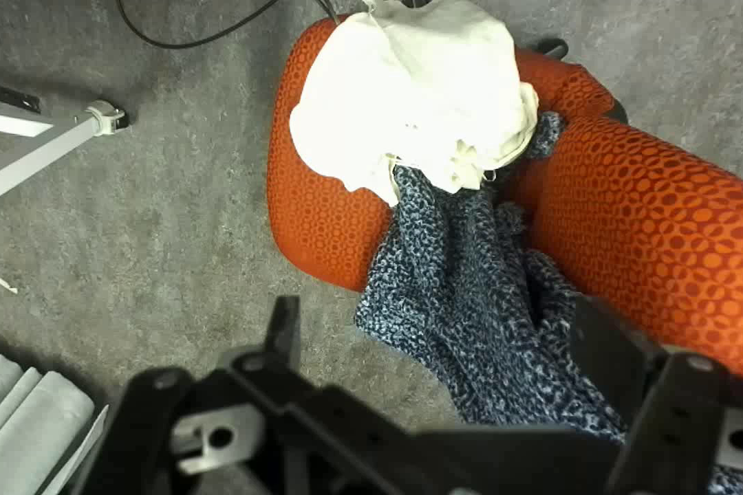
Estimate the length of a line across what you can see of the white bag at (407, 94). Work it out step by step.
Real span ≈ 34.1 cm
Edge pixels: (323, 46), (515, 157)
Span in the image = √((515 − 323)² + (157 − 46)²) = 222 px
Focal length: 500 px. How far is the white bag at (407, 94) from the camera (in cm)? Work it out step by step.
Distance = focal length × real span ÷ span in the image = 500 × 34.1 ÷ 222 = 76.8 cm
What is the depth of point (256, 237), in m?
1.633
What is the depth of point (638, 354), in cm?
12.5
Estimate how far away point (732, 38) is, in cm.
112.3
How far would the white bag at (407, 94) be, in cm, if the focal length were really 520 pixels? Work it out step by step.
Distance = focal length × real span ÷ span in the image = 520 × 34.1 ÷ 222 = 79.9 cm
